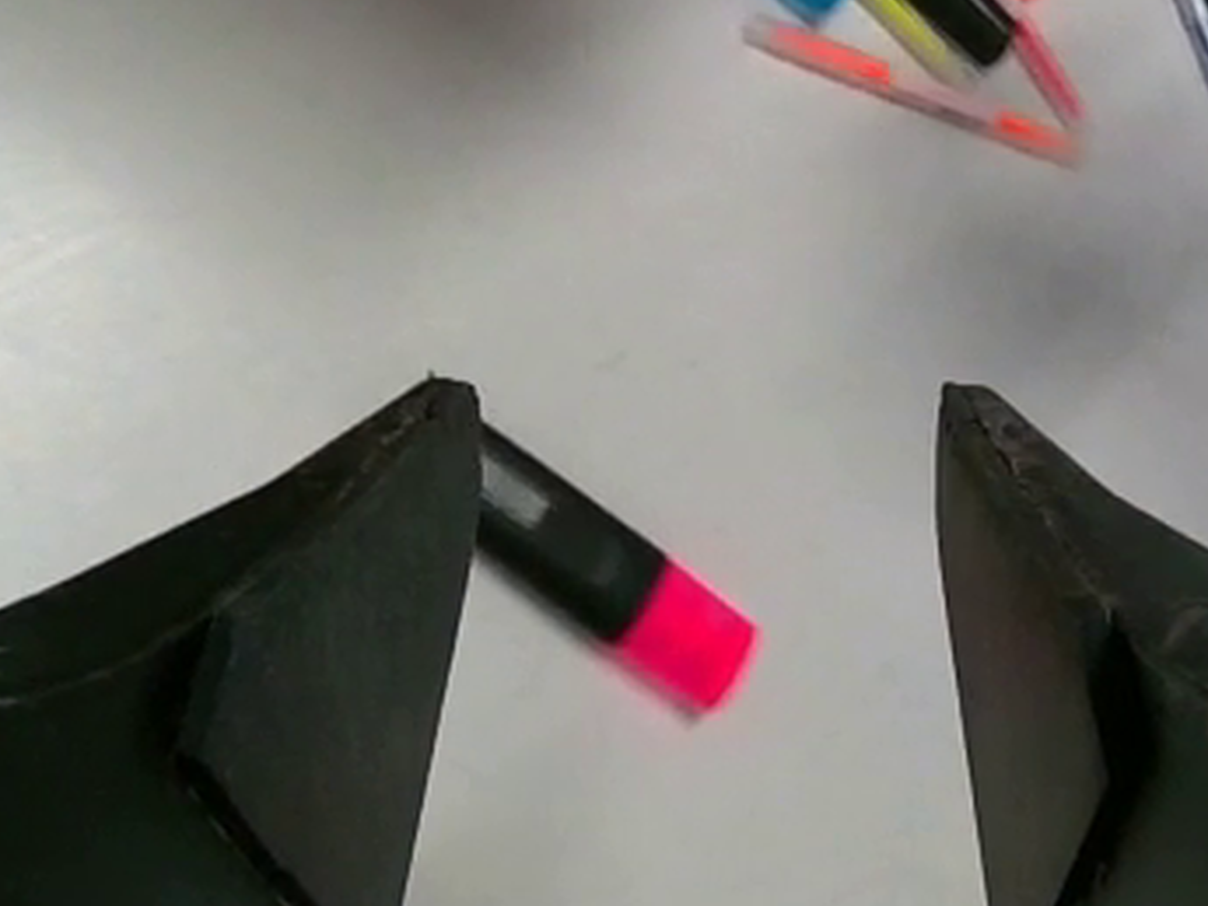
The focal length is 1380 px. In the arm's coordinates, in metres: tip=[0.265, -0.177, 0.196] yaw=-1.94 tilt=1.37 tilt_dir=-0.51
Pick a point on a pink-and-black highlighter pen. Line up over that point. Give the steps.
Pink-and-black highlighter pen: pixel (547, 533)
Spot straight below the gripper: (209, 641)
Offset right in the picture: about 0.069 m
Offset up in the picture: about 0.031 m
Picture right, in the arm's axes = (cos(yaw), sin(yaw)) = (cos(-1.94), sin(-1.94)) = (-0.361, -0.933)
Picture up, in the arm's axes = (-sin(yaw), cos(yaw)) = (0.933, -0.361)
Move = offset right * picture right + offset up * picture up = 0.069 * (-0.361, -0.933) + 0.031 * (0.933, -0.361) = (0.004, -0.076) m
New position = tip + move = (0.265, -0.177) + (0.004, -0.076) = (0.269, -0.253) m
Length of the move = sqrt(0.004^2 + (-0.076)^2) = 0.076 m
Already lined up (within 0.02 m)? 0.076 >= 0.02, so no
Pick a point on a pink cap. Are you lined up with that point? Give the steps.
Pink cap: pixel (688, 645)
Spot straight below the gripper: (209, 641)
Offset right in the picture: about 0.110 m
Offset up in the picture: about 0.009 m
Picture right, in the arm's axes = (cos(yaw), sin(yaw)) = (cos(-1.94), sin(-1.94)) = (-0.361, -0.933)
Picture up, in the arm's axes = (-sin(yaw), cos(yaw)) = (0.933, -0.361)
Move = offset right * picture right + offset up * picture up = 0.110 * (-0.361, -0.933) + 0.009 * (0.933, -0.361) = (-0.031, -0.106) m
New position = tip + move = (0.265, -0.177) + (-0.031, -0.106) = (0.234, -0.283) m
Length of the move = sqrt((-0.031)^2 + (-0.106)^2) = 0.110 m
Lined up (within 0.02 m)? 0.110 >= 0.02, so no
